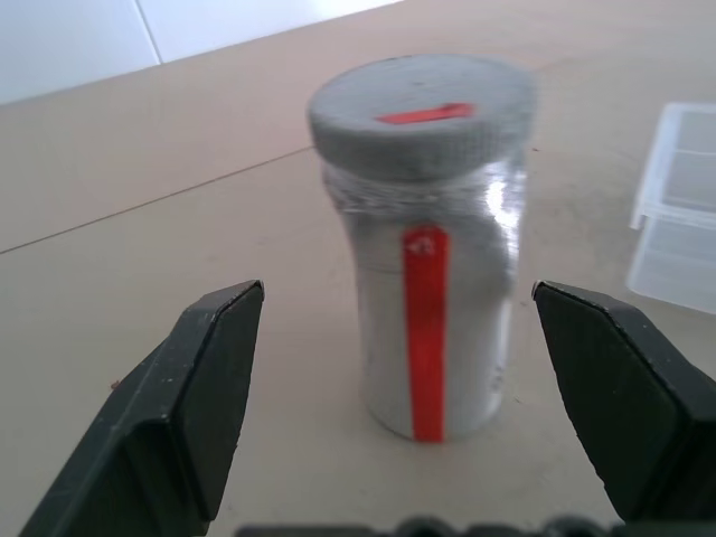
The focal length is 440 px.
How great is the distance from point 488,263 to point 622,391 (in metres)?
0.04

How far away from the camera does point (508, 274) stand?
0.381 ft

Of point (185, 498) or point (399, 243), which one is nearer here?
point (185, 498)

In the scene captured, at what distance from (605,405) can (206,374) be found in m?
0.07

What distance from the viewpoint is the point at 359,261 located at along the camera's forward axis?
4.47 inches

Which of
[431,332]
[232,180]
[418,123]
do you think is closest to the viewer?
[418,123]

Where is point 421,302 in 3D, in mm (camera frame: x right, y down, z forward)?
(16, 8, 111)

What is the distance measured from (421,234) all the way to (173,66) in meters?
0.65

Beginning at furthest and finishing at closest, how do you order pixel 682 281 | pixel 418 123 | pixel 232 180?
pixel 232 180 → pixel 682 281 → pixel 418 123

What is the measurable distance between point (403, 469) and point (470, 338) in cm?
5.0

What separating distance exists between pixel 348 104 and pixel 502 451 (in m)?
0.11

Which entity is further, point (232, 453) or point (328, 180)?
point (328, 180)

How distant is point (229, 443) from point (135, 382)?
0.02m

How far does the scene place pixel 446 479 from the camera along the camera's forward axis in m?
0.13

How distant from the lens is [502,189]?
10.0cm

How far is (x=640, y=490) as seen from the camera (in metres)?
0.07

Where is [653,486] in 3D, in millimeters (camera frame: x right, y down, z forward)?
(44, 32, 64)

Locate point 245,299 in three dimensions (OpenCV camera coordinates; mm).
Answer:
(-24, 6, 92)

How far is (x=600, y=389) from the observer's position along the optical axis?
7.7cm

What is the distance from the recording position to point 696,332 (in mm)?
165

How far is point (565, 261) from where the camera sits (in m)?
0.20

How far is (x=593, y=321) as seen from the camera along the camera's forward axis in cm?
7.9

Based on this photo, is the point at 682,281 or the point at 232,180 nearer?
the point at 682,281
